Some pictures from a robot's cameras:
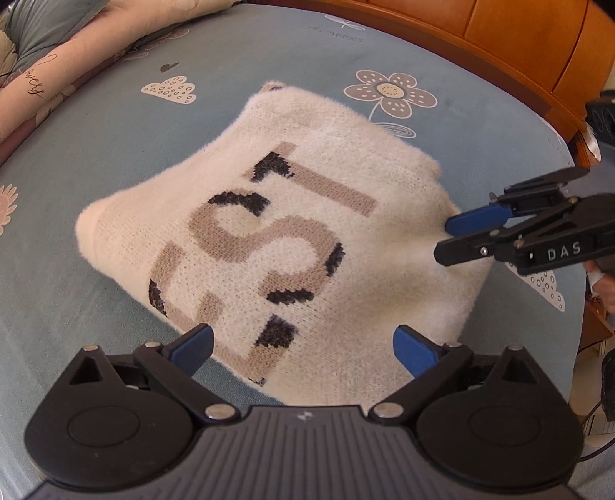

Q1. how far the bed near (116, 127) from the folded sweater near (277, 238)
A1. 36.5 cm.

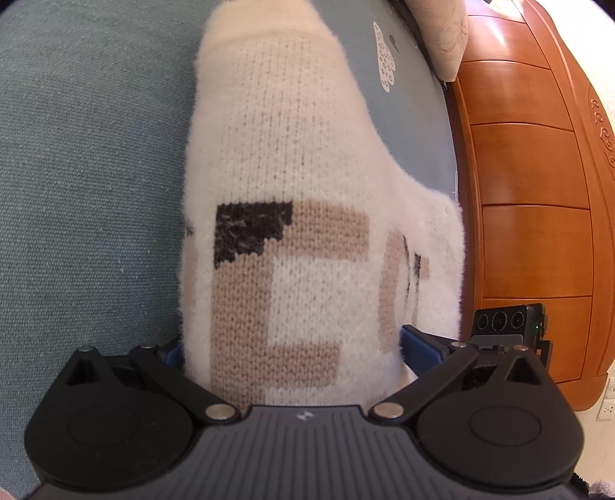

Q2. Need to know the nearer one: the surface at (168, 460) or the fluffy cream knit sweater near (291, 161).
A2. The surface at (168, 460).

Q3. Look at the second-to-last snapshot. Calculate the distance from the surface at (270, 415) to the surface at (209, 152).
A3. 23.5 cm.

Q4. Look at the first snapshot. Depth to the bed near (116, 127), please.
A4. 34.1 cm.

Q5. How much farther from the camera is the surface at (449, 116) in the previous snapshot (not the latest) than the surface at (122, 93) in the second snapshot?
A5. 30.9 cm.

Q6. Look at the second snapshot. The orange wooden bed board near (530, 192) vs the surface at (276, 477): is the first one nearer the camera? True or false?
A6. False.

